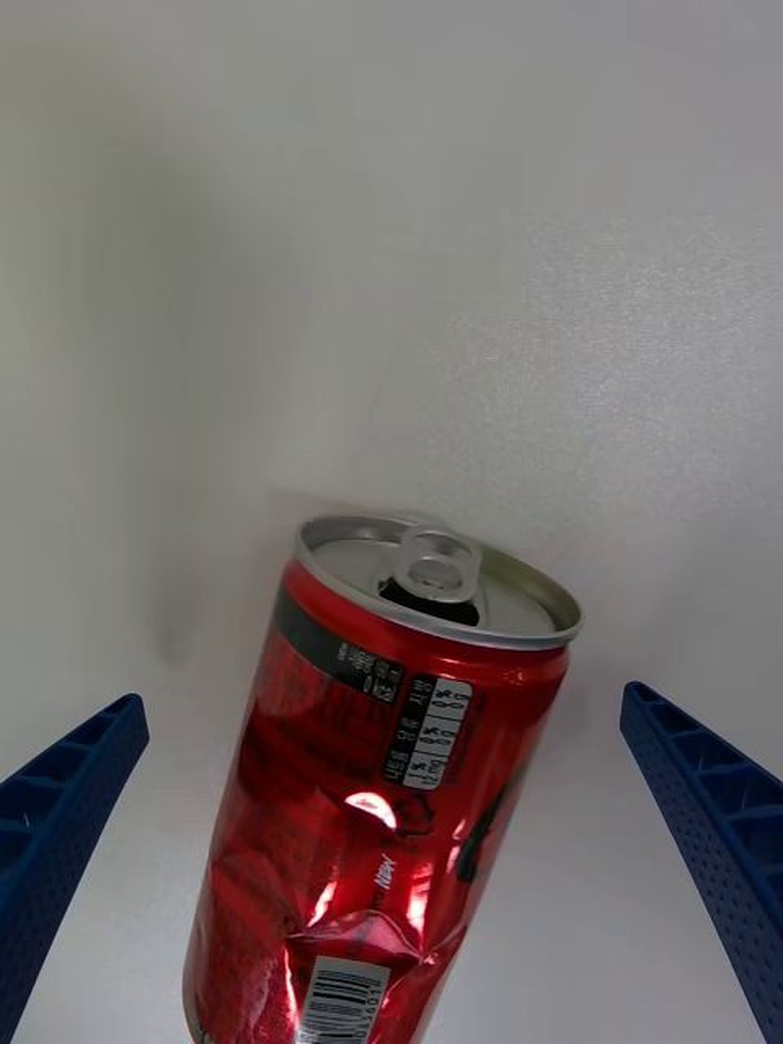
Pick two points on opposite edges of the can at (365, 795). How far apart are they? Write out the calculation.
Physical size ≈ 4.9 cm
Opposite edges: (234, 760), (503, 832)
Size in pixels = √((503 - 234)² + (832 - 760)²) = 278 px
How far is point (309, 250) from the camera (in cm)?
12.8
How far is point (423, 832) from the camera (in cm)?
9.9
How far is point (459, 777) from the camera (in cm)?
9.7
